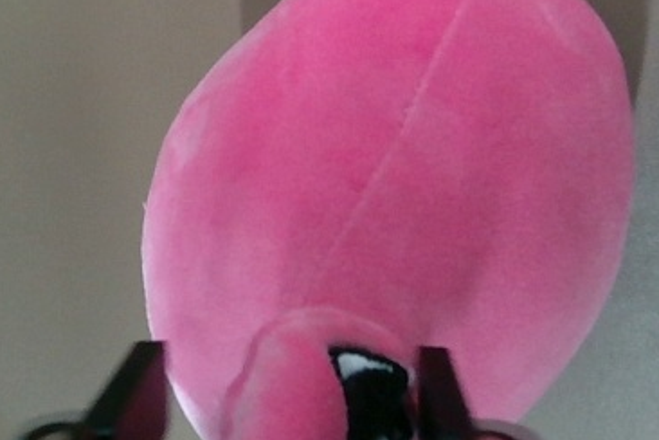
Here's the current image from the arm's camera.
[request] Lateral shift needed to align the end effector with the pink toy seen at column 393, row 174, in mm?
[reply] 23 mm right
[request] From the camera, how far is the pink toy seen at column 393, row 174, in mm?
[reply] roughly 152 mm
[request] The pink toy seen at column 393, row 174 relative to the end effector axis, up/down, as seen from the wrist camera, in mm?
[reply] 57 mm up
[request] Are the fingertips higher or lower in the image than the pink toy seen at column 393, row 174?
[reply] lower
